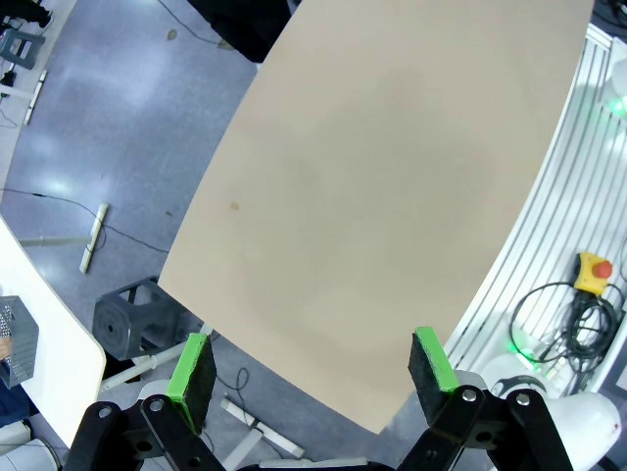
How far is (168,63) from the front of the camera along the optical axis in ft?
5.909

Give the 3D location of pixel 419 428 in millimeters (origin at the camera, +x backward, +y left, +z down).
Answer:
(-1485, -509, 885)

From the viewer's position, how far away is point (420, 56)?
1.997ft

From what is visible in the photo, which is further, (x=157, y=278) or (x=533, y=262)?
(x=157, y=278)

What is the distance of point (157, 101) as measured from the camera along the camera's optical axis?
1.819 metres

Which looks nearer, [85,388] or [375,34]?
[375,34]

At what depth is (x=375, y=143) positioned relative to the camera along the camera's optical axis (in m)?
0.641

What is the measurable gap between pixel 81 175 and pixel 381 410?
2312 mm

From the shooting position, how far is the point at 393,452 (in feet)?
4.981

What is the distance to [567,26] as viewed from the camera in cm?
51.5

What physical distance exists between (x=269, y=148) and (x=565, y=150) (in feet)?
2.201

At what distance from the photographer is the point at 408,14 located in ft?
2.001

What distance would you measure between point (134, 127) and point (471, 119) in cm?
192.7

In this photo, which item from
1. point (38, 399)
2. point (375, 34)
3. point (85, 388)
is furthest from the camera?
point (38, 399)

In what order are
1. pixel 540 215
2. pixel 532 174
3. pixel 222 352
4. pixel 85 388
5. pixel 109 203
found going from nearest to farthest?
pixel 532 174 < pixel 540 215 < pixel 85 388 < pixel 222 352 < pixel 109 203

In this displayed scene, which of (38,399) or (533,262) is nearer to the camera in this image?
(533,262)

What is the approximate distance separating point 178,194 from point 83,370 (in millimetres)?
1100

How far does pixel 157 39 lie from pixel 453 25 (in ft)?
6.404

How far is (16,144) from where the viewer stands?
7.531ft

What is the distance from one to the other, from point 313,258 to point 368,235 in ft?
0.381

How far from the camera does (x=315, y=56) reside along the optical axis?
26.19 inches

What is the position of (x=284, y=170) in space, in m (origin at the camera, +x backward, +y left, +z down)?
(-0.690, 0.056, -0.142)

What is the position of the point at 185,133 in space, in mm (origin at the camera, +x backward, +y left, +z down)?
(-1764, 683, -580)
